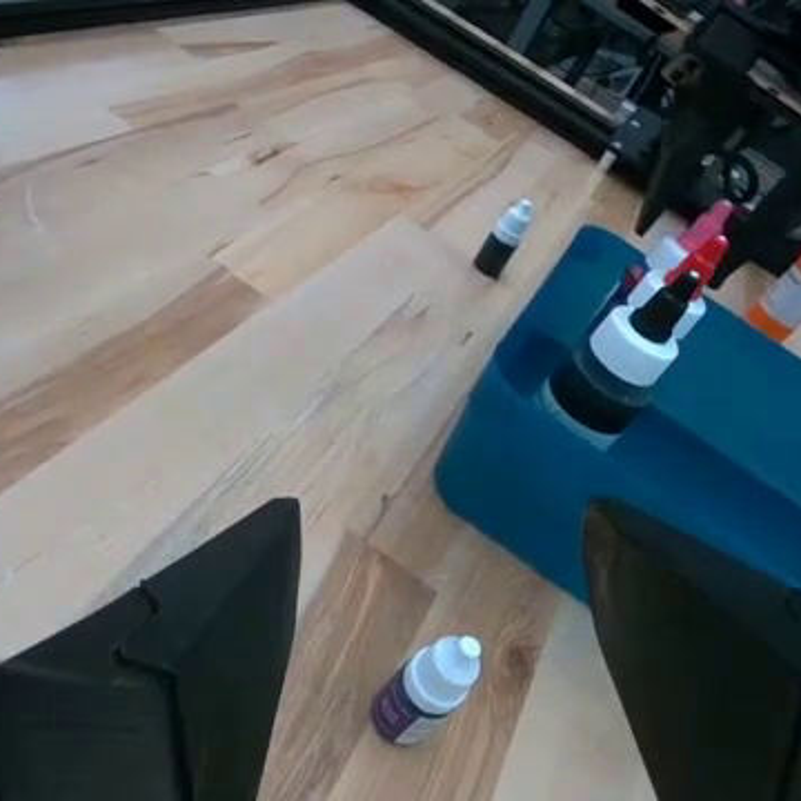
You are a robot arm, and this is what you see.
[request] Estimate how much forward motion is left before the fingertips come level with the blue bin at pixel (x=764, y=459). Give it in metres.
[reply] Estimated 0.274 m.
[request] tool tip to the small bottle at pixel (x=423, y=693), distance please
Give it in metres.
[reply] About 0.108 m.
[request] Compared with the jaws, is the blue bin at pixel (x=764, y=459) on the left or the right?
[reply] Confirmed: right.
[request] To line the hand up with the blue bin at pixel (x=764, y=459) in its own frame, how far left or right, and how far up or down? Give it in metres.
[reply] Move the gripper 0.205 m right and 0.110 m down.
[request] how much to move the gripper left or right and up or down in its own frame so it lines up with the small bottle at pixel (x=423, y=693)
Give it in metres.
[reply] Shift 0.001 m right and 0.087 m down.
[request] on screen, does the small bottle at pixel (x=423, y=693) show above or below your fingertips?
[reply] The small bottle at pixel (x=423, y=693) appears below the fingertips in the image.
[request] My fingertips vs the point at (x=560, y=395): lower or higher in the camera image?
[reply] The fingertips are lower in the camera image.
